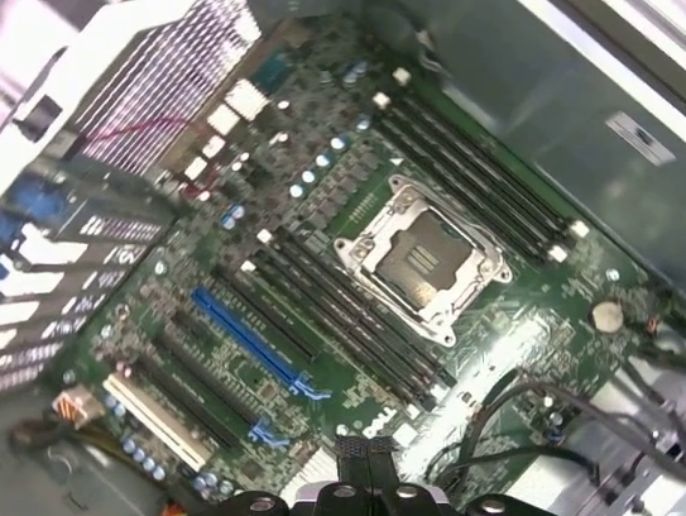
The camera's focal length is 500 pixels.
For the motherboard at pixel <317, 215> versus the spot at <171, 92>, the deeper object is the motherboard at pixel <317, 215>.
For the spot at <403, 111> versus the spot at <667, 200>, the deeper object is the spot at <403, 111>.
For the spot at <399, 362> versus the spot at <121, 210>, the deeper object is the spot at <399, 362>.
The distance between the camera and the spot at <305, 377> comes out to 33.0 centimeters.
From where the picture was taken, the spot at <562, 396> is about 28.9 centimeters away.
